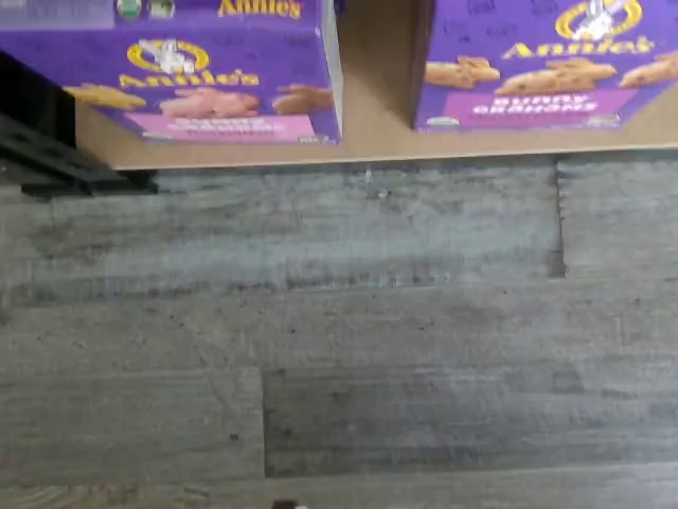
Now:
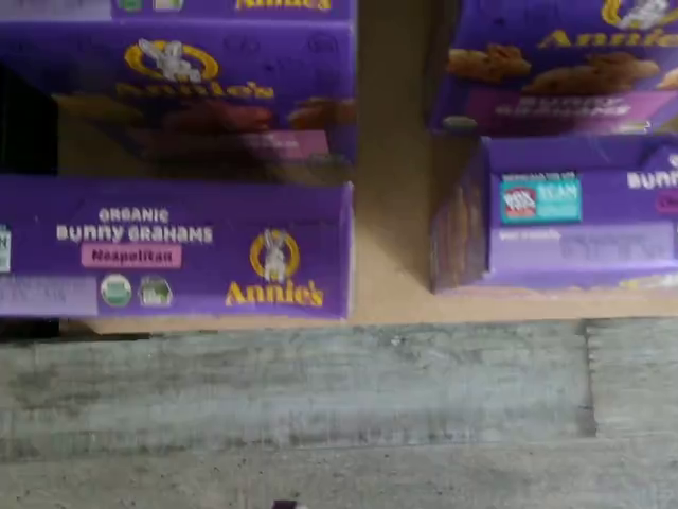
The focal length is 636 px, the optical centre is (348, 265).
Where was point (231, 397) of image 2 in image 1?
[232, 246]
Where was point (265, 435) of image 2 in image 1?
[264, 279]
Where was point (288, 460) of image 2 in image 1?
[285, 301]
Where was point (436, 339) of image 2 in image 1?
[420, 192]
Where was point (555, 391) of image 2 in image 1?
[528, 237]
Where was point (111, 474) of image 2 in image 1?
[124, 315]
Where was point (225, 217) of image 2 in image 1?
out of view
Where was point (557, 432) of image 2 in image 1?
[530, 273]
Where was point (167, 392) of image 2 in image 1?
[175, 242]
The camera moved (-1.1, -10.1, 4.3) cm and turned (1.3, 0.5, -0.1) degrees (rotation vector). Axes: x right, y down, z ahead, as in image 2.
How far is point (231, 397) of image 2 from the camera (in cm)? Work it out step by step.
In image 1: (232, 246)
Lens distortion: small
Without the rotation = (232, 246) rotated by (-1.3, -0.5, 0.1) degrees = (226, 260)
Disparity in y = 260 − 397 = -137 px
Pixels from centre = 260 − 265 = -5 px
Depth = (focal length × move down − pixels from centre × move ahead) ÷ disparity = (636 × (-10.1) − (-5) × 4.3) ÷ (-137) = (-6423.6 − (-21.5)) ÷ (-137) = -6402.1 ÷ (-137) = 46.7 cm
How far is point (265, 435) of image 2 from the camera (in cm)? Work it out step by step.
In image 1: (264, 279)
Lens distortion: small
Without the rotation = (264, 279) rotated by (-1.3, -0.5, 0.1) degrees = (258, 293)
Disparity in y = 293 − 435 = -142 px
Pixels from centre = 293 − 265 = 28 px
Depth = (focal length × move down − pixels from centre × move ahead) ÷ disparity = (636 × (-10.1) − 28 × 4.3) ÷ (-142) = (-6423.6 − 120.4) ÷ (-142) = -6544 ÷ (-142) = 46.1 cm
